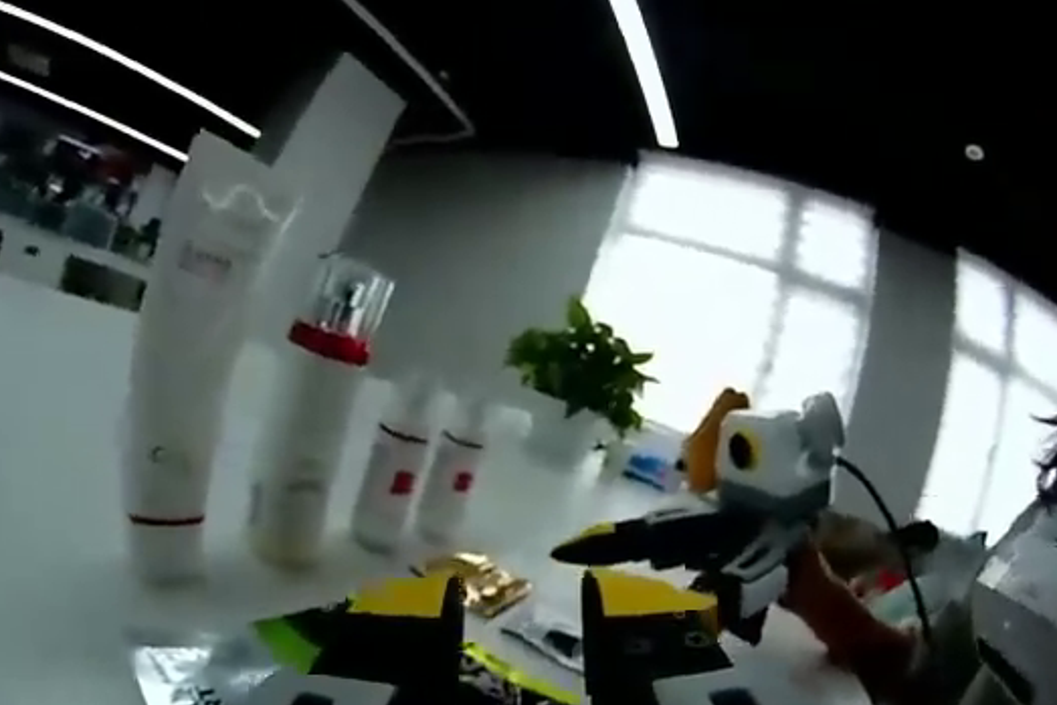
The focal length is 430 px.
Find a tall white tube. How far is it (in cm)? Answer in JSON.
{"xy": [229, 209], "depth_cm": 15.0}
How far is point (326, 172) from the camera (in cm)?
245.5
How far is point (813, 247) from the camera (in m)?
2.107
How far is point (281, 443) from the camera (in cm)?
21.6
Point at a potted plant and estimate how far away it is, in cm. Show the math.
Position in the image: (583, 370)
Edge pixels: (543, 330), (613, 432)
Apparent size = sqrt((613 - 543)**2 + (432 - 330)**2) = 124 px
True size ~ 31.5 cm
Distance from the camera = focal length * true size / apparent size = 430 * 31.5 / 124 = 109.2 cm
